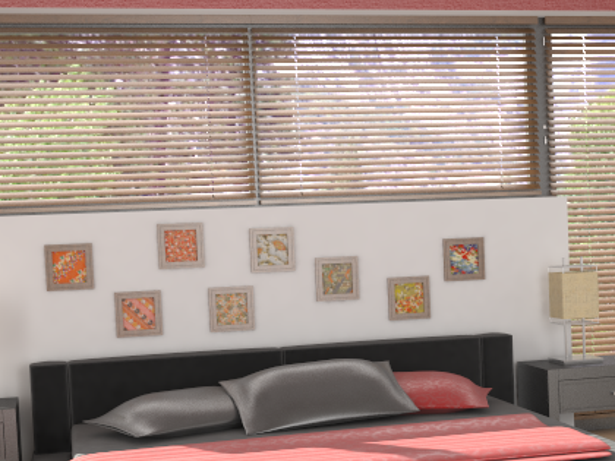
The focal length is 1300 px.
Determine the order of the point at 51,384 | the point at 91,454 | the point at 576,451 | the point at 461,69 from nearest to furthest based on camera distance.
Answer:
the point at 576,451 → the point at 91,454 → the point at 51,384 → the point at 461,69

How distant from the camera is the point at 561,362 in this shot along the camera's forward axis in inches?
232

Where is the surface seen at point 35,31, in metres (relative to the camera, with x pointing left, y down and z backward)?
(1.21, -0.89, -6.01)

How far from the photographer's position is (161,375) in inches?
222

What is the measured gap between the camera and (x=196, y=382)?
5671mm

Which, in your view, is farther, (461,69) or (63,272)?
(461,69)

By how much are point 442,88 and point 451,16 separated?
0.35 m

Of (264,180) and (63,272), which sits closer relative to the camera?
(63,272)

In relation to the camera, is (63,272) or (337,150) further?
(337,150)

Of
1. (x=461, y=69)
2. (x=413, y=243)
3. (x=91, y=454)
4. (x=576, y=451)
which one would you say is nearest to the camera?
(x=576, y=451)

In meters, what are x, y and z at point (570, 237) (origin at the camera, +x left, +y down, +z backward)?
(-1.34, 0.04, -6.56)

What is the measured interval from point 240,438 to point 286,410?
0.76 ft

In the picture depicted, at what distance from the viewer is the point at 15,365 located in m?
5.71

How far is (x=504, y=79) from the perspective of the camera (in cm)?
644

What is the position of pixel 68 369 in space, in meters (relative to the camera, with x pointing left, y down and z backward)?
(1.02, 0.60, -5.61)

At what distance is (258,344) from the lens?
19.4 feet

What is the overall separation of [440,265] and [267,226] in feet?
2.74

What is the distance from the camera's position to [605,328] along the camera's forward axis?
653 centimetres

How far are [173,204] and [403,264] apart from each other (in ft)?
3.61

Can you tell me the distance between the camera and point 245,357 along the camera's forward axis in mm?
5712

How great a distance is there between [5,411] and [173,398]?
69cm

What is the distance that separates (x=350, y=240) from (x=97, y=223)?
113 cm

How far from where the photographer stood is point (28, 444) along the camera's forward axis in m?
5.72
